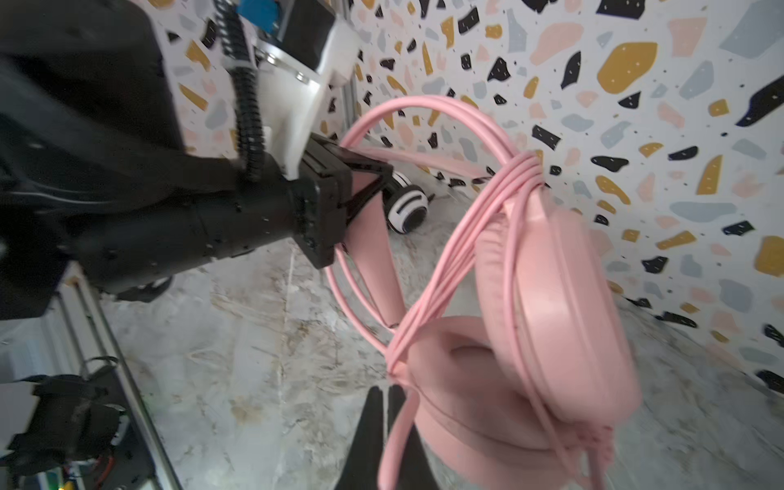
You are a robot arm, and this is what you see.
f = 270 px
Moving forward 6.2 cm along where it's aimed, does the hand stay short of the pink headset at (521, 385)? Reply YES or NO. NO
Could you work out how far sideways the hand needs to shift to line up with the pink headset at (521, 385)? 6.5 cm to the right, more or less.
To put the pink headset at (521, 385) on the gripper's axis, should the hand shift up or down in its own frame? The gripper should go down.
